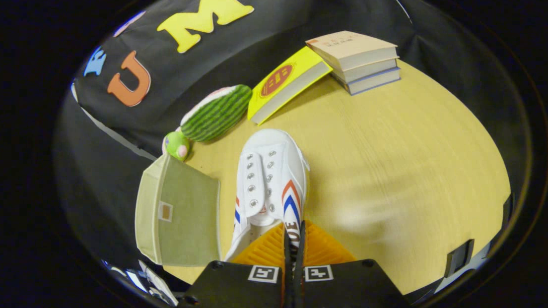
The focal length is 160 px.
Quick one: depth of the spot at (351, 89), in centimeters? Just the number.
30.5
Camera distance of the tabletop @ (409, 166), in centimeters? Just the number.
18.7
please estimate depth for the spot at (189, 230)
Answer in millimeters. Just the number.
268
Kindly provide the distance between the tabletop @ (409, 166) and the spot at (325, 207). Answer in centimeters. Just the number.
16.1
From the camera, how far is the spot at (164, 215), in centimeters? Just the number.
23.0
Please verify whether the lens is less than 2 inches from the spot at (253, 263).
Nope.
